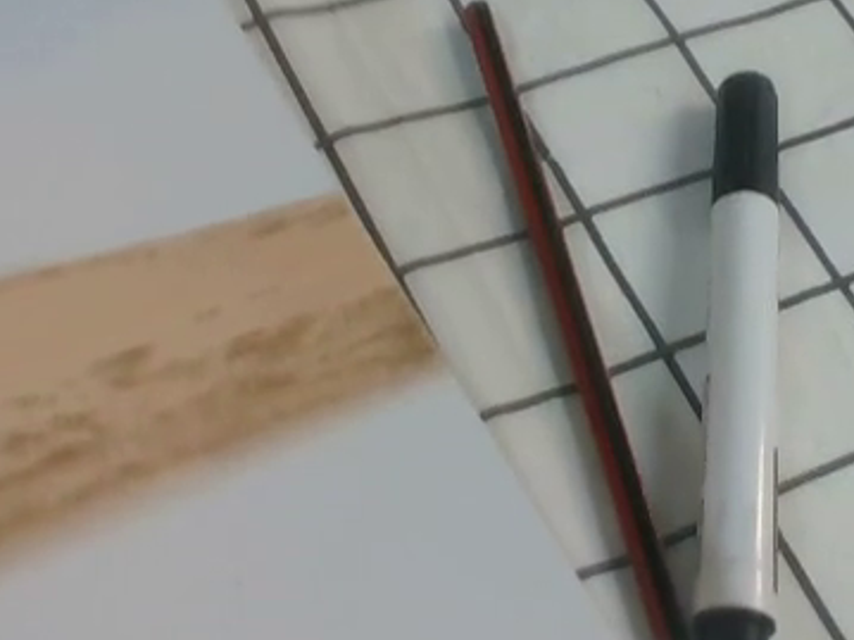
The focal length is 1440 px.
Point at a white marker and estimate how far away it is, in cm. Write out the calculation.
Position in the image: (736, 581)
Edges: (710, 370), (777, 371)
Span in pixels = sqrt((777 - 710)^2 + (371 - 370)^2) = 67 px
Actual span: about 1.4 cm
Distance = focal length * actual span / span in pixels = 1440 * 1.4 / 67 = 30.1 cm
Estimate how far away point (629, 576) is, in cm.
29.1
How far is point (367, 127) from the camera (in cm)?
34.1
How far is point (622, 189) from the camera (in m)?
0.34
